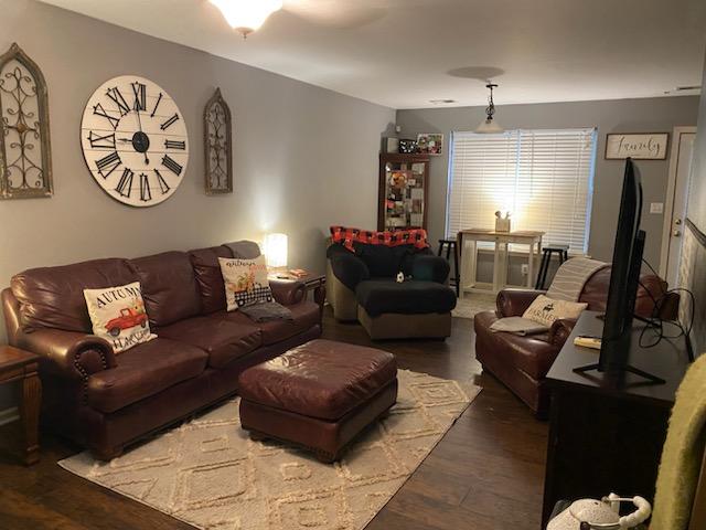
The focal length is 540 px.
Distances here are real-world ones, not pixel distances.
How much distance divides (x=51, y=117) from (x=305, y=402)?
2.20 m

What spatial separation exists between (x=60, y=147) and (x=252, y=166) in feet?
5.82

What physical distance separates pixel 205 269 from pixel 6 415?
4.89 ft

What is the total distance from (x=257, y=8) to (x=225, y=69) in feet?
5.98

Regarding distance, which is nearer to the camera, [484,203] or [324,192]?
[324,192]

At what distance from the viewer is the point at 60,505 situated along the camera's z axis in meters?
2.36

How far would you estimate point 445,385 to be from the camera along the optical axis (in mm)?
3799

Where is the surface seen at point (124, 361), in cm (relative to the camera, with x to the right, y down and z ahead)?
(-121, 51, 283)

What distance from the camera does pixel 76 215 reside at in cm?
333

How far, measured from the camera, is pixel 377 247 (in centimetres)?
556

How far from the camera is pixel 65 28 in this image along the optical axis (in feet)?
10.3

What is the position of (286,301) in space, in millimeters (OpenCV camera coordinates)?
(-522, 289, 4207)

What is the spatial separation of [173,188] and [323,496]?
2.52 metres

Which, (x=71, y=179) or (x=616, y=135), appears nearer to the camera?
(x=71, y=179)

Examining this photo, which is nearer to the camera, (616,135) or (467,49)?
(467,49)

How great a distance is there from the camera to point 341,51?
3.96m

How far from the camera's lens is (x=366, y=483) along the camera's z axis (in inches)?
102

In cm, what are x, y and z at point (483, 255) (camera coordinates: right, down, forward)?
(171, -12, 704)

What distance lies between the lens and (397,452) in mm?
2879

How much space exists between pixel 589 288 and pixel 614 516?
2.77m

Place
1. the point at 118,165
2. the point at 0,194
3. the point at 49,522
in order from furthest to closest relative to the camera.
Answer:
the point at 118,165 → the point at 0,194 → the point at 49,522

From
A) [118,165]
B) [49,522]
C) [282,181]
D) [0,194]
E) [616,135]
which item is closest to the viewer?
[49,522]

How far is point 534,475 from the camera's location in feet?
8.81
